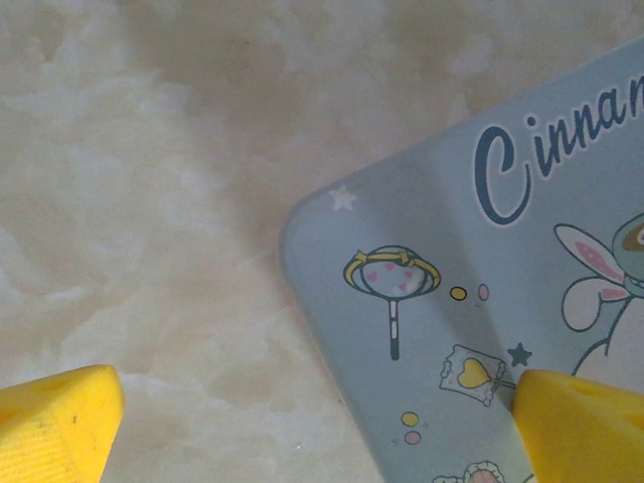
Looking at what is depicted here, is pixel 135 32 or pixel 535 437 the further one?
pixel 135 32

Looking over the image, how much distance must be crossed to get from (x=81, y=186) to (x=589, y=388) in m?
0.171

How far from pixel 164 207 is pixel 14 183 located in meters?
0.057

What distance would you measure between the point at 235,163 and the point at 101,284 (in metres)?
0.071

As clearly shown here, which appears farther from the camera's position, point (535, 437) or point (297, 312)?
point (297, 312)

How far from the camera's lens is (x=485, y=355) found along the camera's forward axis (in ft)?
0.302

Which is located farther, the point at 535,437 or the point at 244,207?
the point at 244,207

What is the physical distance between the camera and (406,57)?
172 millimetres

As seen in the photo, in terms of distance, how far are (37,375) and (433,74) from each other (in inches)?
7.96

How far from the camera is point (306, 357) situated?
0.161 meters

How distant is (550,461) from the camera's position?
79mm

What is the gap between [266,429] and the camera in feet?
0.517

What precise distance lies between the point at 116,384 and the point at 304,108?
12.4 cm

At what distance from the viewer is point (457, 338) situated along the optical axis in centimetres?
9.2

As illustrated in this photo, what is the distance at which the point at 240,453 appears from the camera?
15.6 cm

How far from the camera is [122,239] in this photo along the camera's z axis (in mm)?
154

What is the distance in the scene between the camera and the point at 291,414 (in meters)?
0.159

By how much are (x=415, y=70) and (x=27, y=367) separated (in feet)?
0.647

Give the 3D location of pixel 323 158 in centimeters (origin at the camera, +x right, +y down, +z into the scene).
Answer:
(0.3, -3.6, 16.6)

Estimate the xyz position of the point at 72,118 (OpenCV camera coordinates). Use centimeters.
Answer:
(-9.5, -5.0, 15.4)

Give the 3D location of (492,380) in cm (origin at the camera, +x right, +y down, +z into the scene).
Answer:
(4.2, 3.2, 9.2)
